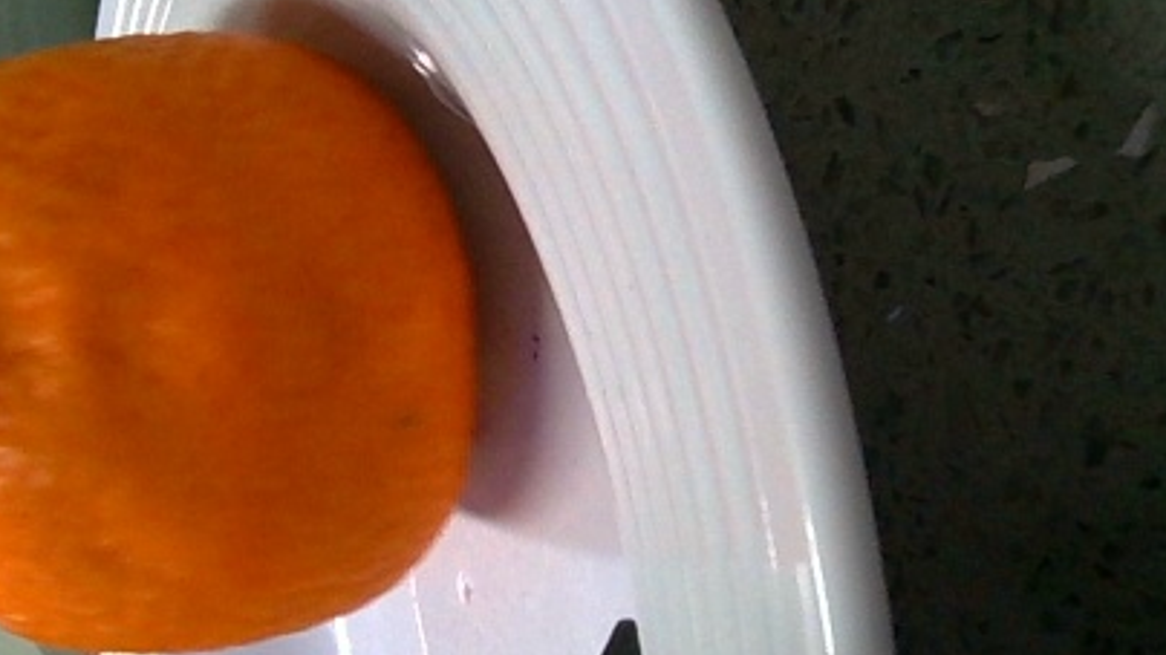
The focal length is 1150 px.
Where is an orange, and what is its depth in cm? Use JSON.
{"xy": [157, 324], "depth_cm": 11.3}
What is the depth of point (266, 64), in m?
0.130
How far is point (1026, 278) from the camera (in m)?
0.101
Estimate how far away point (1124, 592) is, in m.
0.098
